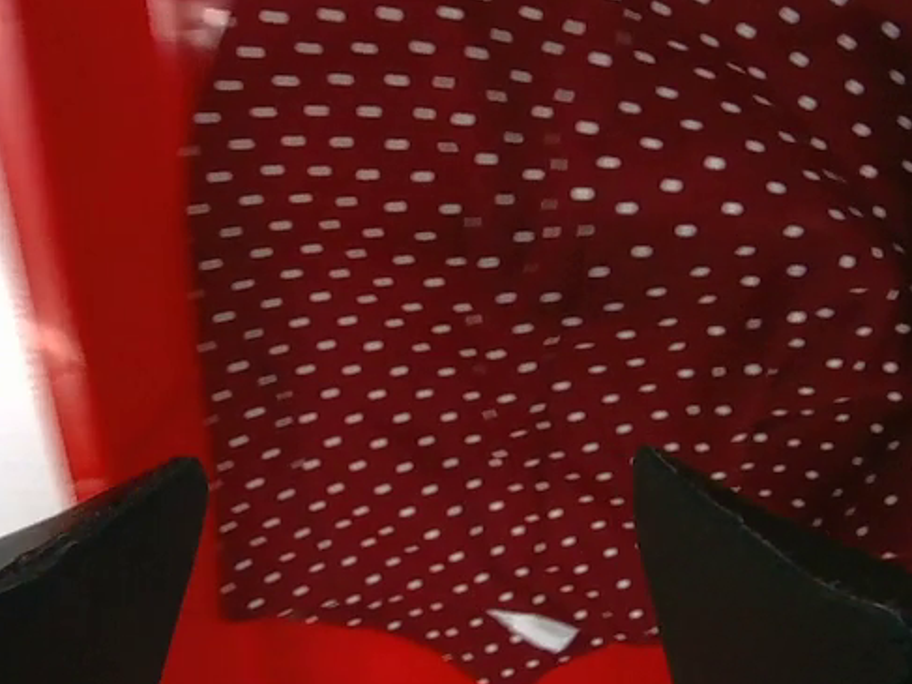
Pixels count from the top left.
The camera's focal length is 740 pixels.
**How far forward until the jaws are level with the dotted red skirt at (587, 293) (cm)? Digits only.**
6.8

**In 3D, how far are the fingertips from the point at (85, 199) (cm)? Digits only.**
11.2

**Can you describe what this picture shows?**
A dark red fabric item with white dots lies on a bright red surface, with two dark gripper fingers reaching in from the bottom corners.

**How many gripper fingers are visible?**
Two

**I need to center on the dotted red skirt at (587, 293). Shift left or right?**
right

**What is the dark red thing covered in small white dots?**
A piece of cloth, perhaps a garment

